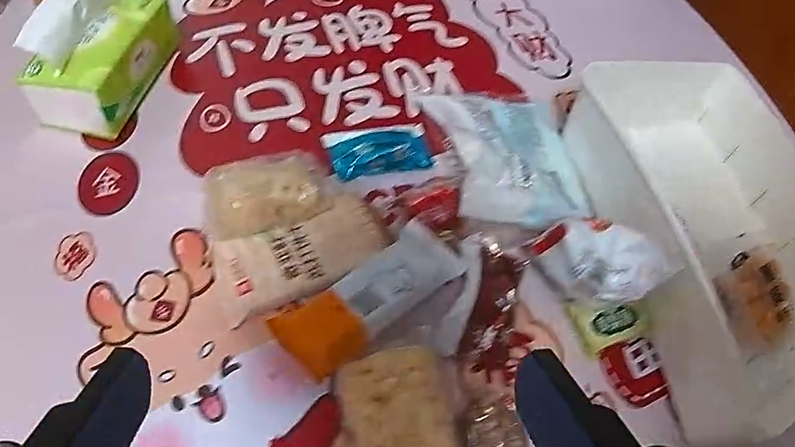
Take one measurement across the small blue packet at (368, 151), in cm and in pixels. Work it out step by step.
True size ≈ 7.8 cm
Opposite edges: (329, 158), (426, 143)
Apparent size = √((426 − 329)² + (158 − 143)²) = 98 px
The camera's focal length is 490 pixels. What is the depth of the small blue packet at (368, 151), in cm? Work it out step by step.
Depth = focal length × true size ÷ apparent size = 490 × 7.8 ÷ 98 = 39.0 cm
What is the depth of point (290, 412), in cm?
28.9
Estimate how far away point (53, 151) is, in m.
0.390
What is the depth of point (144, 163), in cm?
38.5
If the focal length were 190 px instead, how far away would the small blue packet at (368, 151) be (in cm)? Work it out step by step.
Depth = focal length × true size ÷ apparent size = 190 × 7.8 ÷ 98 = 15.1 cm
